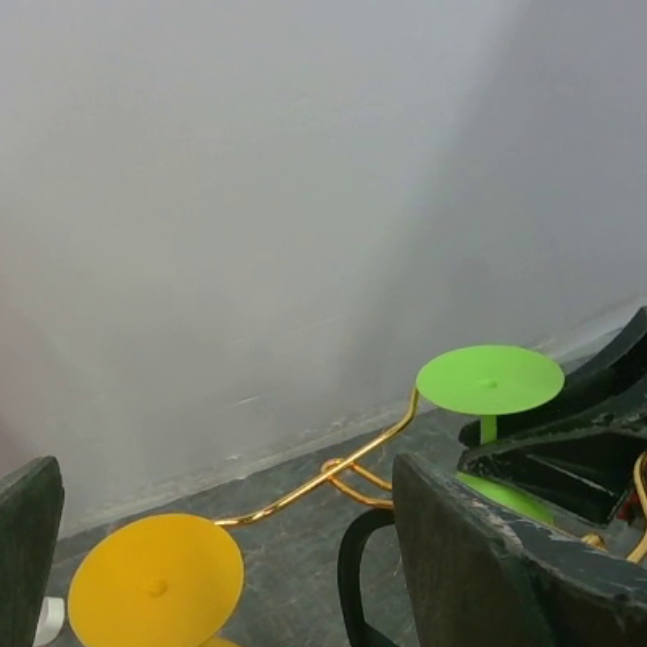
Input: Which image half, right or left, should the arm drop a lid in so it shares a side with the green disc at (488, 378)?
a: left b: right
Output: b: right
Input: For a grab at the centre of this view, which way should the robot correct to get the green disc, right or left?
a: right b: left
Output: a: right
